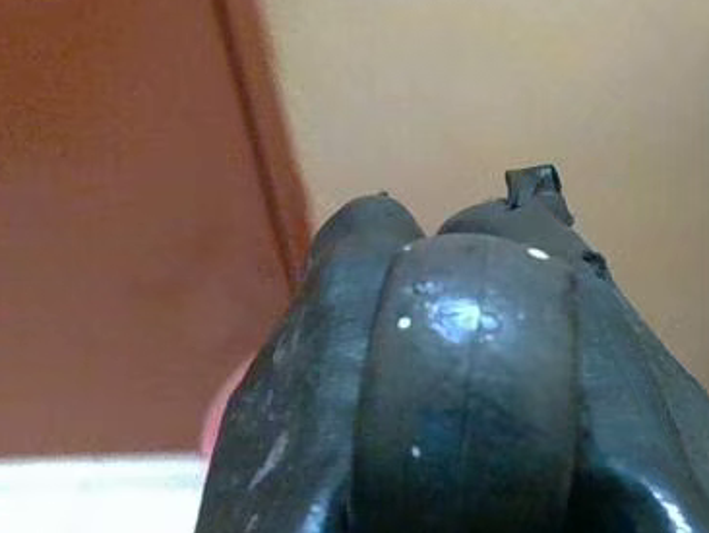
Prompt: So how much further back is pixel (223,202) than pixel (376,464), then? [centimeters]
Response: 74.6 cm

Prompt: Could you figure out which of pixel (386,163) and pixel (103,489) is farther away?
Response: pixel (103,489)

Prompt: Which one is less deep in the scene, pixel (285,94) or pixel (123,473)?
Response: pixel (285,94)

Prompt: Report the depth value at pixel (10,258). [centimeters]
Response: 86.7 cm

Prompt: Find the real distance, not the image one, between pixel (10,258) and pixel (123,473). [centimeters]
Response: 33.2 cm

Prompt: Can you measure pixel (376,464) to pixel (386,163)? [centimeters]
Response: 70.0 cm

